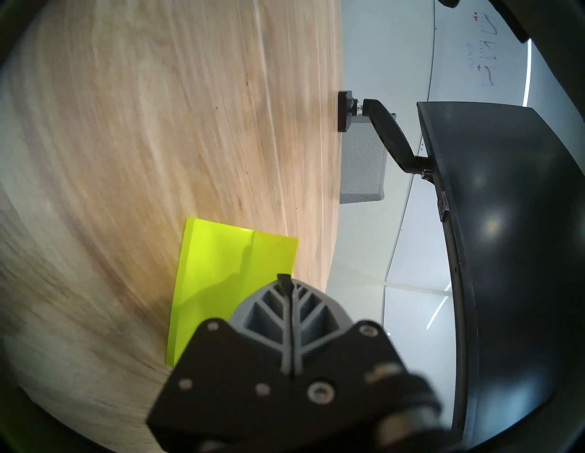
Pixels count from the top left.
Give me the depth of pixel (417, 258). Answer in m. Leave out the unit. 2.36
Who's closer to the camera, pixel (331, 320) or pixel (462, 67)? pixel (331, 320)
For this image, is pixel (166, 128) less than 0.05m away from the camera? No
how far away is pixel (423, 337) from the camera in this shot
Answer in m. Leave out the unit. 2.36
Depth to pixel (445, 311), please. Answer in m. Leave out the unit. 2.46
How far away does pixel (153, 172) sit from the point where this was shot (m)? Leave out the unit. 0.09
